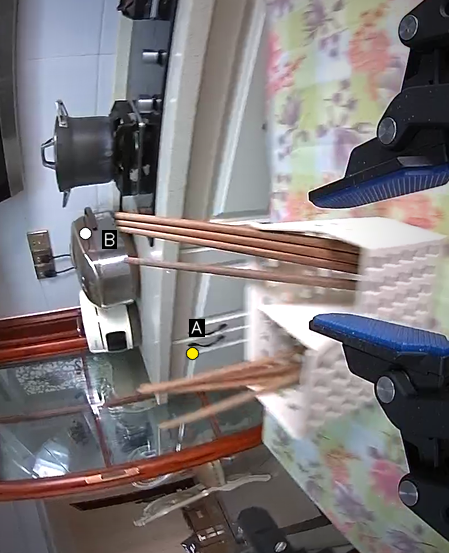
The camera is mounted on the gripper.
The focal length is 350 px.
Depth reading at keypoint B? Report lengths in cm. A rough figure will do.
111 centimetres or so.

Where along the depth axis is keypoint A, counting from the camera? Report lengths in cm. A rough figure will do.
It's 120 centimetres away.

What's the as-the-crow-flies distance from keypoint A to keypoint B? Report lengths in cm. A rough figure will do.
They're about 55 centimetres apart.

